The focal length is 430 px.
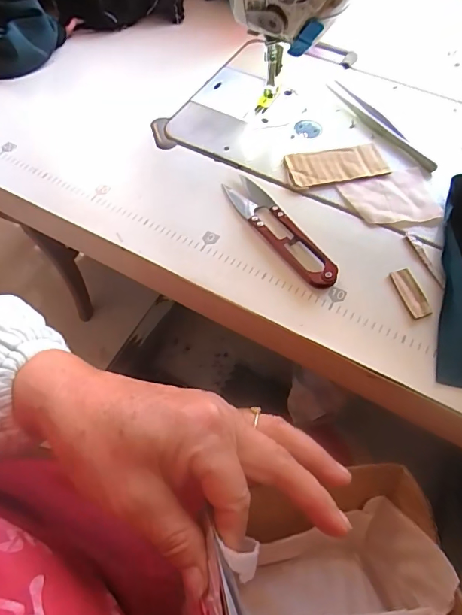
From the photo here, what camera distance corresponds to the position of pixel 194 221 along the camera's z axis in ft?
1.054

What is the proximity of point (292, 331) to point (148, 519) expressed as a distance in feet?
0.452

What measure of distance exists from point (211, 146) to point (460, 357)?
0.254m

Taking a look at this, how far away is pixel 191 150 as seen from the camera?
14.24 inches

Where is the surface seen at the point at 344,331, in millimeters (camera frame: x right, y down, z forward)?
(73, 16, 273)

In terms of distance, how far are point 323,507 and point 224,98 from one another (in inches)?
13.87

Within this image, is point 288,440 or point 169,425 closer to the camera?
point 169,425

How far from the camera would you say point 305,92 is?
0.403 m

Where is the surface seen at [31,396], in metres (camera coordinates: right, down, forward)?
(-0.105, 0.047, 0.223)

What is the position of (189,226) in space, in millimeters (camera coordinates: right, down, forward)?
(-31, -61, 319)

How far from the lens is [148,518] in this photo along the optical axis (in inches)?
7.85

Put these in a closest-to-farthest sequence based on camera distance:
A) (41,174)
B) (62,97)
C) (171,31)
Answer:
1. (41,174)
2. (62,97)
3. (171,31)

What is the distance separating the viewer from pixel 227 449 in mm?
204

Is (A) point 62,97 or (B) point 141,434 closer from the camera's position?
(B) point 141,434

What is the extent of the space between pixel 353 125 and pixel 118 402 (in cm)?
31.4

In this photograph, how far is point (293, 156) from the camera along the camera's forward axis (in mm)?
356

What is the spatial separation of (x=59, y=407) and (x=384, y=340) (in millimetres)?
194

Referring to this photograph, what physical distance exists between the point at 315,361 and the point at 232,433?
95 mm

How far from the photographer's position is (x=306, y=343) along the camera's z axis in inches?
10.84

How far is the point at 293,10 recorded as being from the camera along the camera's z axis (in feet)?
0.944

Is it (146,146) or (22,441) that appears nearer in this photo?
(22,441)

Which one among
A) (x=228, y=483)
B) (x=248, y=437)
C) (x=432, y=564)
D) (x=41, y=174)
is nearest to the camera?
(x=228, y=483)

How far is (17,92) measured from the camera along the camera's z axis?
0.414 metres
